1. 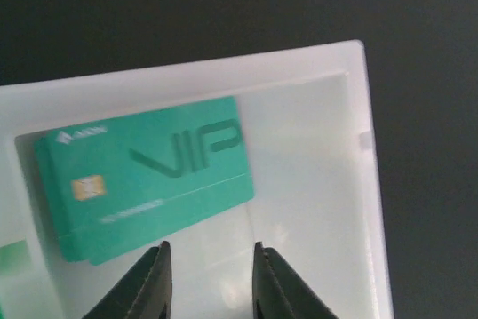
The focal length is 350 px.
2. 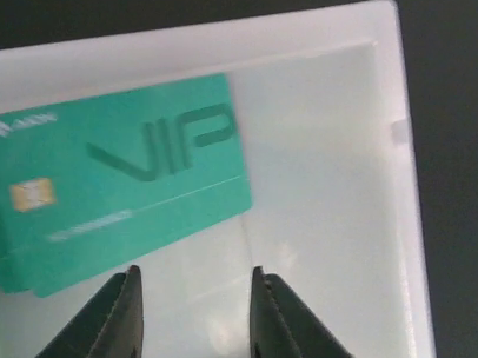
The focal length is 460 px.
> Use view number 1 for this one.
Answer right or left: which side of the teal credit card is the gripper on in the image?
Right
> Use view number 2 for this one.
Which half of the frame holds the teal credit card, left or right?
Left
